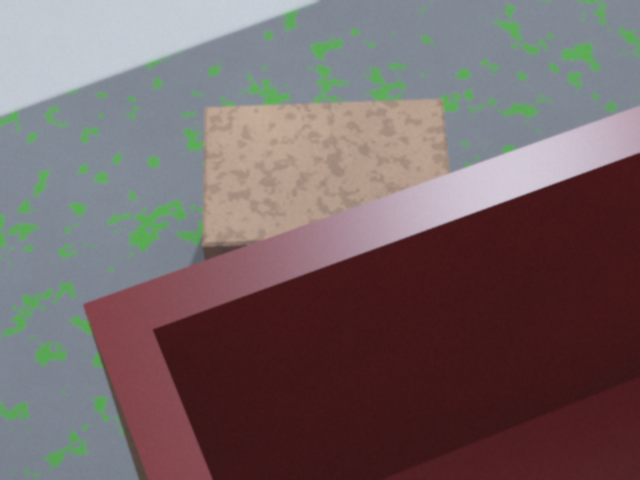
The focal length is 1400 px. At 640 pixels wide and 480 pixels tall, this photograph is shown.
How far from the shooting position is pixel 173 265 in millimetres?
410

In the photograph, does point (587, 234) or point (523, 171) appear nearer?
point (523, 171)

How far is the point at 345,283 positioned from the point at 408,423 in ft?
0.26

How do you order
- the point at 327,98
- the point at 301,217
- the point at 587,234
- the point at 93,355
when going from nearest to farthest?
the point at 587,234
the point at 301,217
the point at 93,355
the point at 327,98

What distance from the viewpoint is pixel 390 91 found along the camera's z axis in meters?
0.44

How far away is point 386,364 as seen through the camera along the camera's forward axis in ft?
1.03

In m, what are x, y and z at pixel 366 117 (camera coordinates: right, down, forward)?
(0.013, -0.034, 0.382)

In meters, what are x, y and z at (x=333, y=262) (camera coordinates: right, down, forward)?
(0.003, 0.004, 0.268)

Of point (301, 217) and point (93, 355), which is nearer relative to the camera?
point (301, 217)

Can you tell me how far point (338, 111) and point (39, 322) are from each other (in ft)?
0.34

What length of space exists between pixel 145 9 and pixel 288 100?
1291 millimetres

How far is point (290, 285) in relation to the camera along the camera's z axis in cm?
26.8

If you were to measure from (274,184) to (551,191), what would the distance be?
4.25 inches

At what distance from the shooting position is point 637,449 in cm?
37.2

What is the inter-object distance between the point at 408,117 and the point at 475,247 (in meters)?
0.10

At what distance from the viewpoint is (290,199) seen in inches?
14.47

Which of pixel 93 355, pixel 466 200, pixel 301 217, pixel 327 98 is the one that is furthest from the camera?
pixel 327 98

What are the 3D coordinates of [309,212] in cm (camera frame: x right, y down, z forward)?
(-0.3, -0.7, 36.5)

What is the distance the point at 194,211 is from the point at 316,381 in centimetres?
12.6

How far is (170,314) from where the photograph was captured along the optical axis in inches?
10.34

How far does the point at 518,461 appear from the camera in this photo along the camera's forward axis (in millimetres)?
371

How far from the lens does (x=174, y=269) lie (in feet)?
1.34
